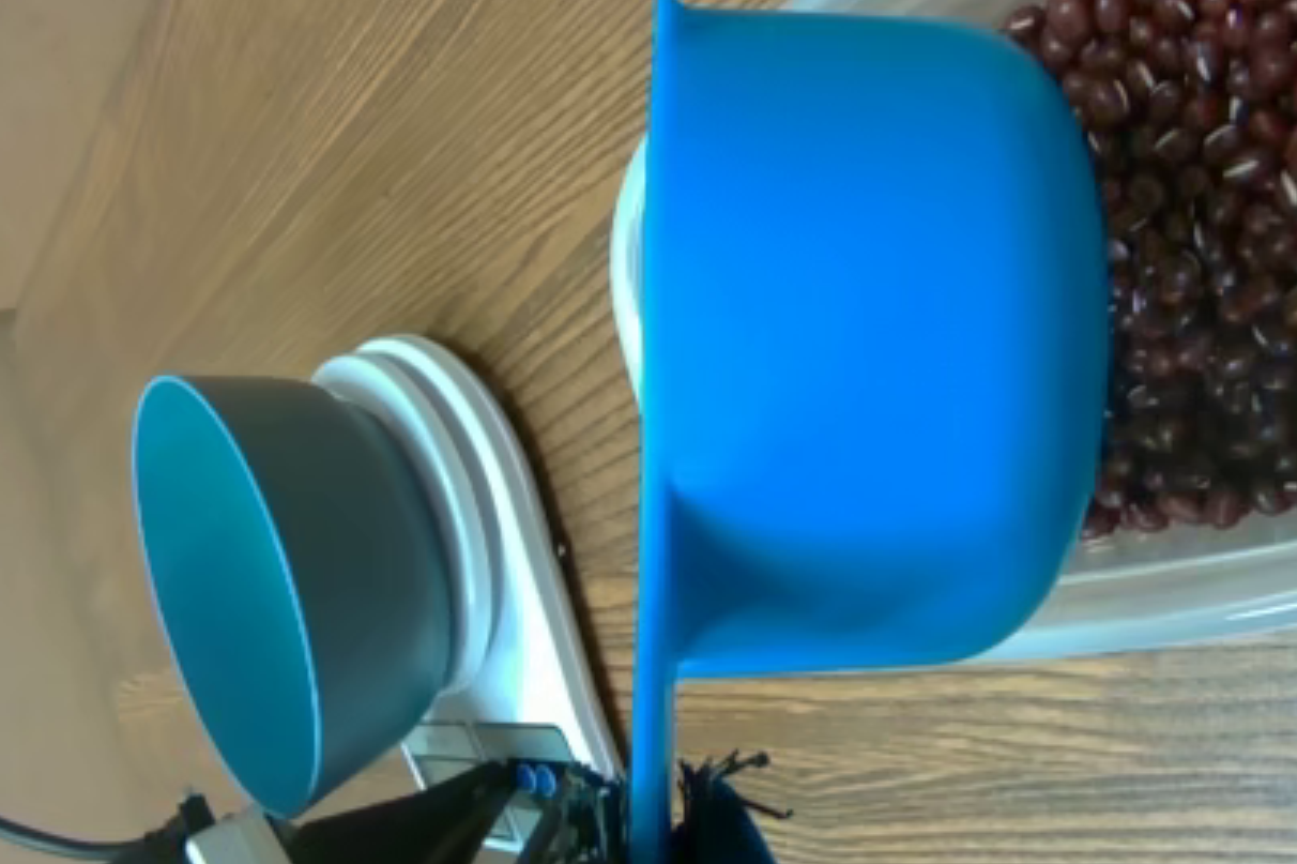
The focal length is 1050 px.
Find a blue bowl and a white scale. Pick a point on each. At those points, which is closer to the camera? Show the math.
Blue bowl: pixel (280, 502), depth ≈ 32.1 cm
White scale: pixel (515, 711), depth ≈ 39.9 cm
Comparison: 32.1 < 39.9
Answer: blue bowl
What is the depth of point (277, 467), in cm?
32.8
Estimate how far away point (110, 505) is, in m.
0.885
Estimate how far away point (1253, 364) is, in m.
0.160
